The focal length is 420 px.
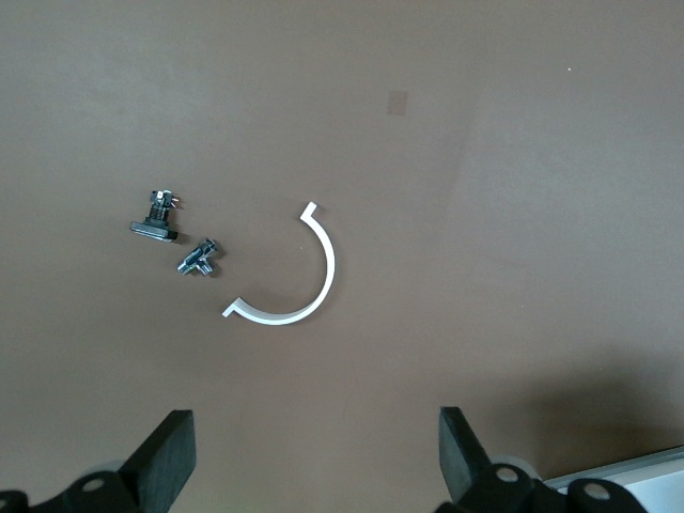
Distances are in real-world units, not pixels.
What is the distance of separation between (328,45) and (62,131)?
0.374 metres

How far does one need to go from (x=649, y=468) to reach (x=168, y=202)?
0.748m

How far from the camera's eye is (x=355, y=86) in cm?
52.4

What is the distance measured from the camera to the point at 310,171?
0.544 metres

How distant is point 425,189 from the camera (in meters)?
0.540

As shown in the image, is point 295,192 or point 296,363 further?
point 296,363

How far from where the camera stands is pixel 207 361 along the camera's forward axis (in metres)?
0.593

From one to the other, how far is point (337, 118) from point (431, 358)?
347 millimetres

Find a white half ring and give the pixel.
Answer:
(319, 300)

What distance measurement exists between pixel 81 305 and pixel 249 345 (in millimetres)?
249

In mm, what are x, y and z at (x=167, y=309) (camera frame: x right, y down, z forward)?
(-252, 68, 584)

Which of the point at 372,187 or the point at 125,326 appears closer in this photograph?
the point at 372,187

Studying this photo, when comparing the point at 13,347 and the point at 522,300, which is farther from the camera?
the point at 13,347

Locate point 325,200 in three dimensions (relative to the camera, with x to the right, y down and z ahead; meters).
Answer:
(-0.026, -0.080, 0.549)

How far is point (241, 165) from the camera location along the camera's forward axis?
1.795 ft

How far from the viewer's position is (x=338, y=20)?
20.19 inches

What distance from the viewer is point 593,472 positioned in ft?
1.906

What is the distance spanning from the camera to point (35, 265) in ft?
1.914
